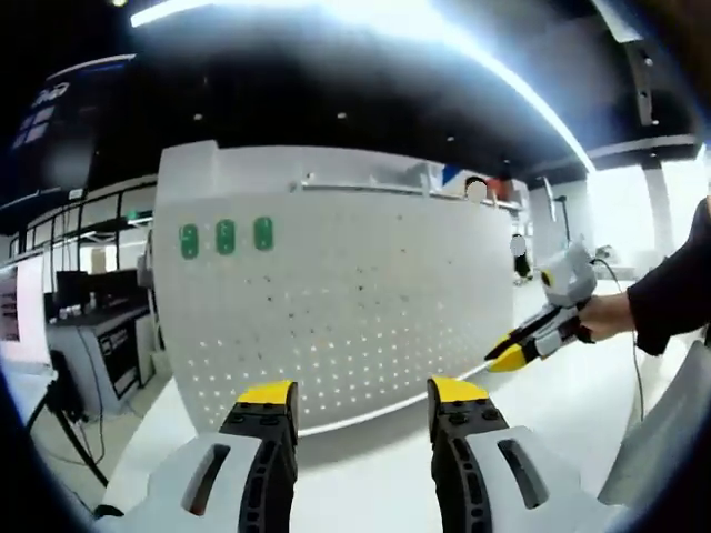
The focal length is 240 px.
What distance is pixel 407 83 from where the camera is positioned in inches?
70.25

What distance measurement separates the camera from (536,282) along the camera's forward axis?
1434mm

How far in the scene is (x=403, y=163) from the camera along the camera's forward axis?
3.196 metres

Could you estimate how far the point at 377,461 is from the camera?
243 millimetres

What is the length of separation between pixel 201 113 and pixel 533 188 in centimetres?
632.7

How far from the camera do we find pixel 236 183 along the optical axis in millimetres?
2386

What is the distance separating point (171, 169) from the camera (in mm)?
1900

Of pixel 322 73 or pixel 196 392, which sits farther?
pixel 322 73

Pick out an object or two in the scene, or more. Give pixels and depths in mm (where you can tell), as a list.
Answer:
- white pegboard plate (343, 299): 331 mm
- white table (367, 454): 259 mm
- plastic sheet (666, 434)

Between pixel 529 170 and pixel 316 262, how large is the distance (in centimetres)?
529.6

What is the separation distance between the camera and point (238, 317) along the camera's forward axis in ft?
0.899

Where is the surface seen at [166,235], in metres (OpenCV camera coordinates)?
(-0.254, -0.046, 0.230)

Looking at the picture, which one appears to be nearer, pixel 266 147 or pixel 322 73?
pixel 322 73

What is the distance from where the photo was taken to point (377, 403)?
1.170 feet

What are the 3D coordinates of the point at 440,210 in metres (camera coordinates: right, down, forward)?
(0.146, -0.109, 0.400)

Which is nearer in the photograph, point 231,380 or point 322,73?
point 231,380

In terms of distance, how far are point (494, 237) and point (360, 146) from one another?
112.31 inches

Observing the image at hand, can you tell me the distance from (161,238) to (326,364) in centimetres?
29.3
